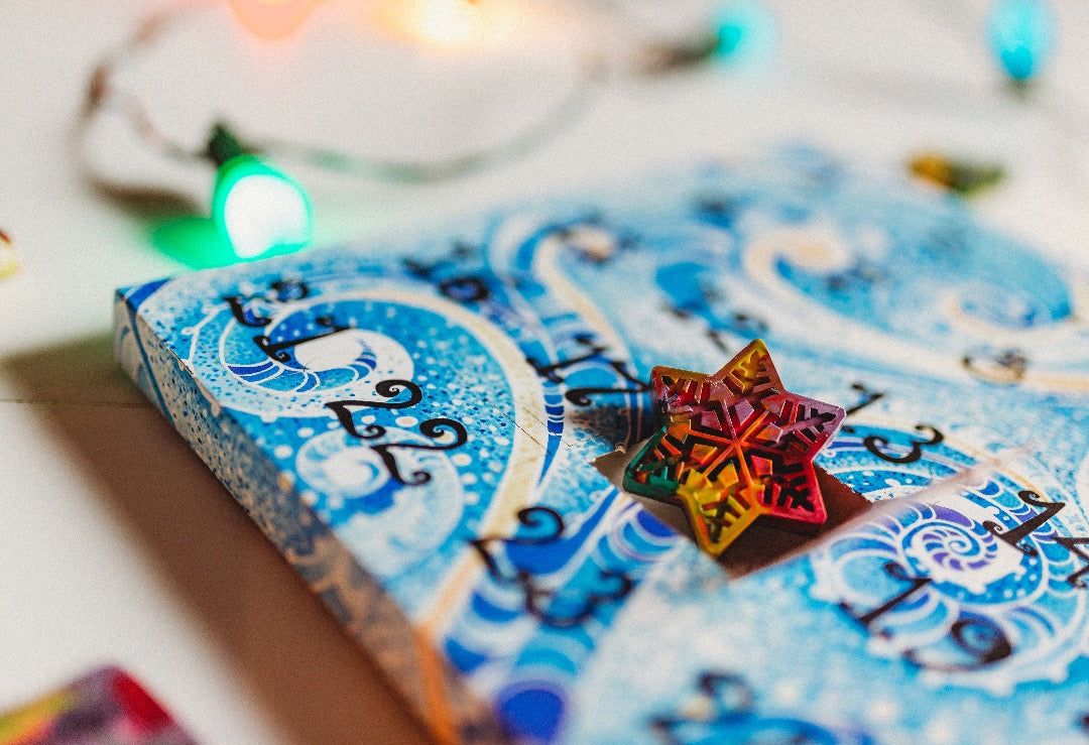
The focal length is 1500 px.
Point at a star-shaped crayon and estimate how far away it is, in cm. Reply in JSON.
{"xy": [735, 450], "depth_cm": 23.7}
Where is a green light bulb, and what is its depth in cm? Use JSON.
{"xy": [256, 203], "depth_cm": 28.5}
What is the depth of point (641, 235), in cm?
30.4
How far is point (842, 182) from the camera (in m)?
0.34
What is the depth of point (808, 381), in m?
0.27
